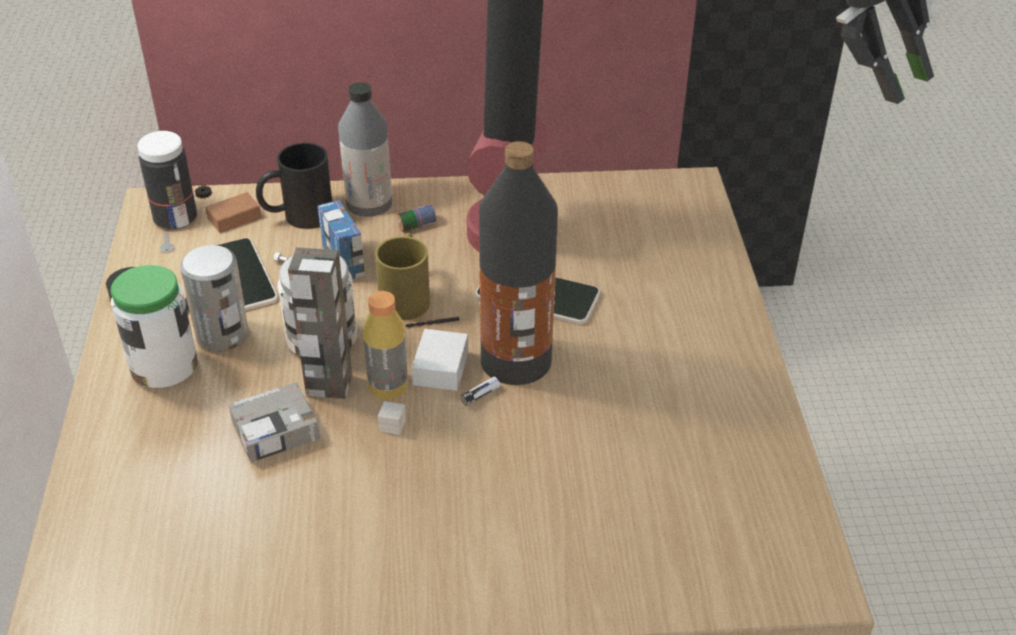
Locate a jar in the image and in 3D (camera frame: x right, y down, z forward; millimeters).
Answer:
(167, 180), at (-457, -184, 1656)

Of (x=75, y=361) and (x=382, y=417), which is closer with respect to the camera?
(x=382, y=417)

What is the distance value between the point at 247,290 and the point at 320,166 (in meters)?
0.197

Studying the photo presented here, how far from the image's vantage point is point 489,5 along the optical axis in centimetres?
146.5

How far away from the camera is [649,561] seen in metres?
1.297

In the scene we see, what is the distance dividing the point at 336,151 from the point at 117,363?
0.720 meters

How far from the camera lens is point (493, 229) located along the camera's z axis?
134.7cm

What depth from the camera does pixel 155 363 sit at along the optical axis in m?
1.449

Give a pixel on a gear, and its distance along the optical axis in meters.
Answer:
(203, 191), 1.771 meters

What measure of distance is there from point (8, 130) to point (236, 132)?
1.677 metres

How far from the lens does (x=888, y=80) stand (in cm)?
137.8

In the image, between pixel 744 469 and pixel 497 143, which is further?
pixel 497 143

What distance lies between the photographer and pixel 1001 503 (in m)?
2.471

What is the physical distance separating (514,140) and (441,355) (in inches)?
11.67

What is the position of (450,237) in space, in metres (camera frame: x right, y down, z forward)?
(-0.080, -0.110, 1.707)

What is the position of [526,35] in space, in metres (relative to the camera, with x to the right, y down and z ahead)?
(0.022, -0.336, 1.471)

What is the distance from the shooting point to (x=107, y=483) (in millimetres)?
1372

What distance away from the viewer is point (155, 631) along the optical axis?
4.032 ft

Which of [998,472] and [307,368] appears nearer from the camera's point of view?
[307,368]
